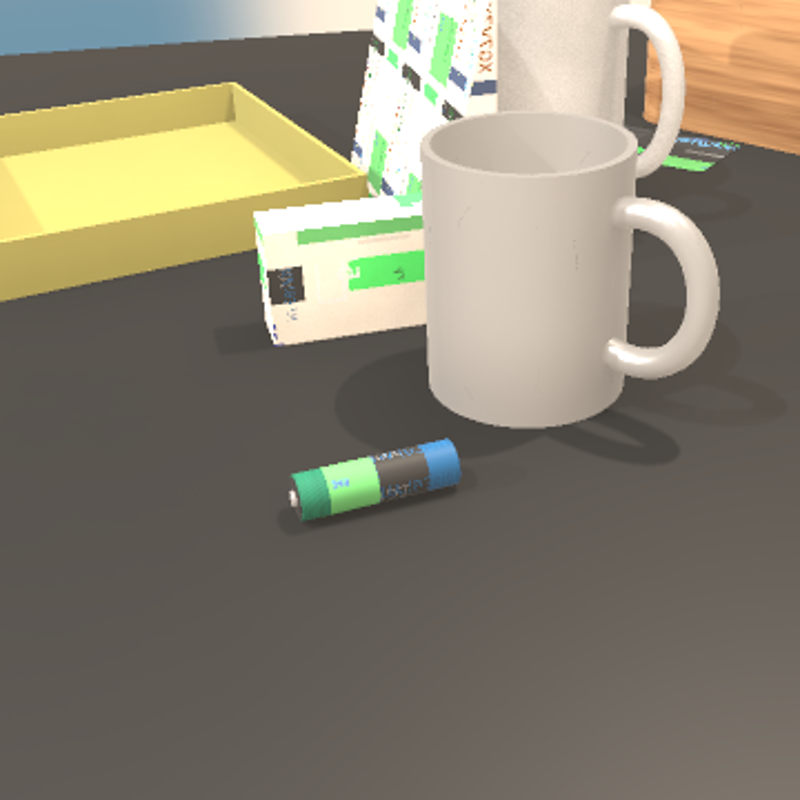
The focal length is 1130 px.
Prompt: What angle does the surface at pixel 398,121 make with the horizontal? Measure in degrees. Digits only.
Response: 76

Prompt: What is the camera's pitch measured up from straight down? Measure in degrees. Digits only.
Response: 60

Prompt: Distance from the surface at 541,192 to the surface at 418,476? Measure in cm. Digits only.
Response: 9

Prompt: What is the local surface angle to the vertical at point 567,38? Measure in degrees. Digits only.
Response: 0

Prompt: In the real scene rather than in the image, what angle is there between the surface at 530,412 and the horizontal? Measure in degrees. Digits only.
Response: 90

